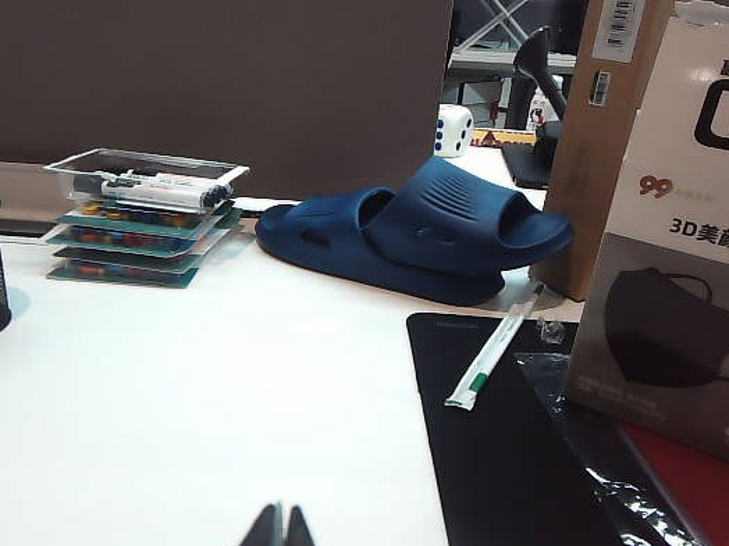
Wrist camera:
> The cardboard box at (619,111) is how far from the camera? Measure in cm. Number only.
55.8
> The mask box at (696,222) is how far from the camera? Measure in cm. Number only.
36.4
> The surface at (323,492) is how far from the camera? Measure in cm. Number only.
35.3
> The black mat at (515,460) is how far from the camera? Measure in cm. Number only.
38.8
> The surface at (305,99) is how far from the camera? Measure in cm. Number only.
73.2
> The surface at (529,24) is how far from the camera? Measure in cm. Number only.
379.2
